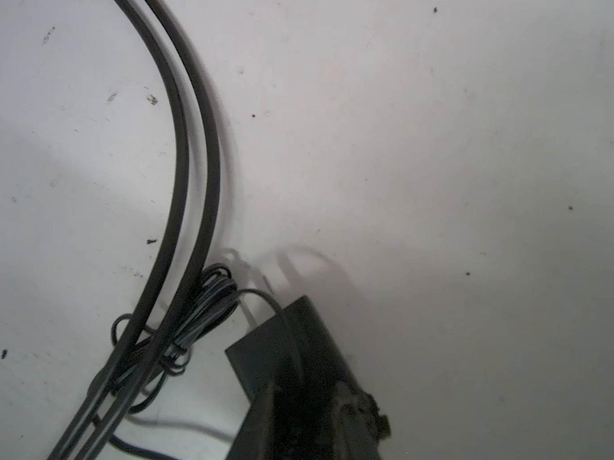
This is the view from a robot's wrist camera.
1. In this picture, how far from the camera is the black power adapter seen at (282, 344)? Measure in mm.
It's 107 mm away.
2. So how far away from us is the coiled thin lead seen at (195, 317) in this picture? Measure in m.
It's roughly 0.123 m from the lens.
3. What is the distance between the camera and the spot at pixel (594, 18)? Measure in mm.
It's about 151 mm away.
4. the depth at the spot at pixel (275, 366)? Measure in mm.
About 105 mm.
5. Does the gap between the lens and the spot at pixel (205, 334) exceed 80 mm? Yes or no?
Yes
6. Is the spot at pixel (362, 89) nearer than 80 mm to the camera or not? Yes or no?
No
